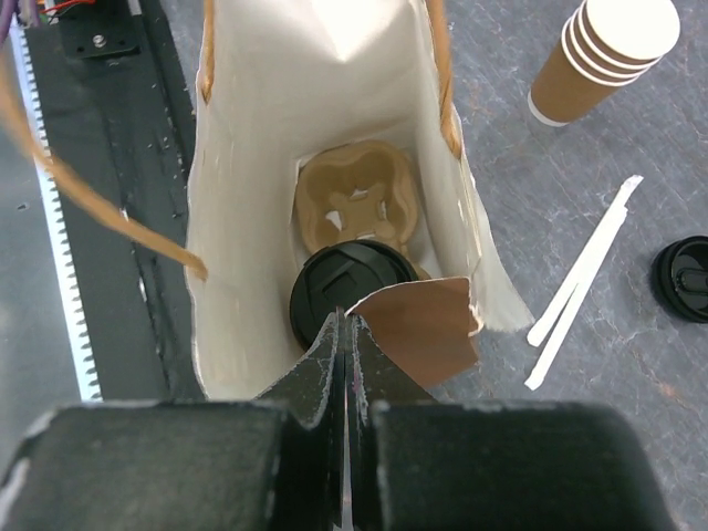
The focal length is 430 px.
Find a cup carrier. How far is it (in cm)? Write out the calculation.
Location: (356, 204)
Edges: (294, 194), (417, 200)
Apparent size = √((417 - 294)² + (200 - 194)²) = 123 px
Physical size ≈ 11.1 cm
Distance from the camera = focal length × physical size / apparent size = 430 × 11.1 / 123 = 38.8 cm
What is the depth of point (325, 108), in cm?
32.4
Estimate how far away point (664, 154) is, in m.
0.512
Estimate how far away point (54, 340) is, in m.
0.370
